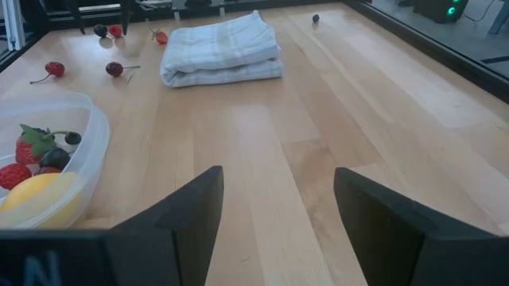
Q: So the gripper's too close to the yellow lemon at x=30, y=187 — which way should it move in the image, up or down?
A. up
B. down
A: A. up
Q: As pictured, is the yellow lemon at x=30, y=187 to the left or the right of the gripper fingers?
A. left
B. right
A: A. left
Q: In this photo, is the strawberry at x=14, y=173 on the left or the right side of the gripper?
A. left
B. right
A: A. left
